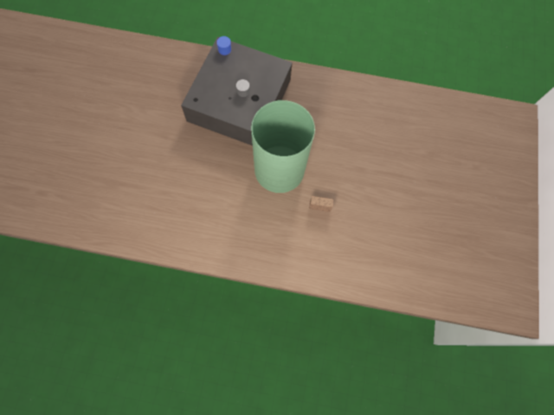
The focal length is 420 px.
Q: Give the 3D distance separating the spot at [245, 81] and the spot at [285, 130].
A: Approximately 15 cm.
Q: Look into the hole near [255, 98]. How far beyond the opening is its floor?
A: Approximately 1 cm.
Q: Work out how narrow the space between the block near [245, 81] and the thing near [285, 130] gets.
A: Approximately 1 cm.
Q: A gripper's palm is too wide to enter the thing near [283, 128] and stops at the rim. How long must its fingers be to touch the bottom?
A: Approximately 21 cm.
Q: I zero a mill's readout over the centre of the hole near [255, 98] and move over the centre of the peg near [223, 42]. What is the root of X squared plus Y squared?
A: Approximately 16 cm.
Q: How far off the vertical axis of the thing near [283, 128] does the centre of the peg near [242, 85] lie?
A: Approximately 19 cm.
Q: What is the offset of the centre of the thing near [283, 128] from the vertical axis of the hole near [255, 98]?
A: Approximately 17 cm.
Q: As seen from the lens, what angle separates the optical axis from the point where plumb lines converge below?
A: Approximately 18 degrees.
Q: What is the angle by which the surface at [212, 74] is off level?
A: Approximately 0 degrees.
